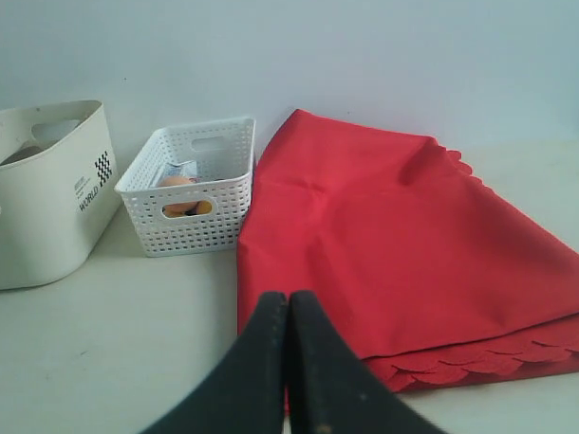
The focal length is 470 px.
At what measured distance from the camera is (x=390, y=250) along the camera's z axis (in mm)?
490

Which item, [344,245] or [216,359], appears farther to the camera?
[344,245]

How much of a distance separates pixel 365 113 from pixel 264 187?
222 millimetres

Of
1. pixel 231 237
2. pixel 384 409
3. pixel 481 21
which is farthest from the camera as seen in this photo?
pixel 481 21

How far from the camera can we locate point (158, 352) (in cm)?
40.7

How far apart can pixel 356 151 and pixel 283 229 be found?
0.177 m

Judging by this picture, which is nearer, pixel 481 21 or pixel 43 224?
pixel 43 224

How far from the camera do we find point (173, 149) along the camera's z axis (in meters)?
0.675

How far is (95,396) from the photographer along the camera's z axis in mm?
372

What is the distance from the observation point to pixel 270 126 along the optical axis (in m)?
0.676

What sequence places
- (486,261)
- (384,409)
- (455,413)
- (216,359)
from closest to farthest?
(384,409) → (455,413) → (216,359) → (486,261)

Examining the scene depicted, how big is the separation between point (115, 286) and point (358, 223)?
0.275 m

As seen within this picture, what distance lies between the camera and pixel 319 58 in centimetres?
62.7

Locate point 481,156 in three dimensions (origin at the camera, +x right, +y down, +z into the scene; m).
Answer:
(0.278, -0.087, 0.679)

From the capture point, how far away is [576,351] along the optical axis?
35.1 centimetres

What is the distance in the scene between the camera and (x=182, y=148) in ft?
2.237

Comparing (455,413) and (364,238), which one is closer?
(455,413)

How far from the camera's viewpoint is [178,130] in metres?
0.668

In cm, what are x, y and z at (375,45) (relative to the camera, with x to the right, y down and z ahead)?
(11.5, -23.0, 61.9)

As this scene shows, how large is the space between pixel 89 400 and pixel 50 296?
16.9 cm

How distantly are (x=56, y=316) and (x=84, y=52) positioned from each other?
354 millimetres

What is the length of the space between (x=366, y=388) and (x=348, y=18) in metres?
0.601

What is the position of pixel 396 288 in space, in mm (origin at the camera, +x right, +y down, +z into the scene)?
(98, 66, 436)
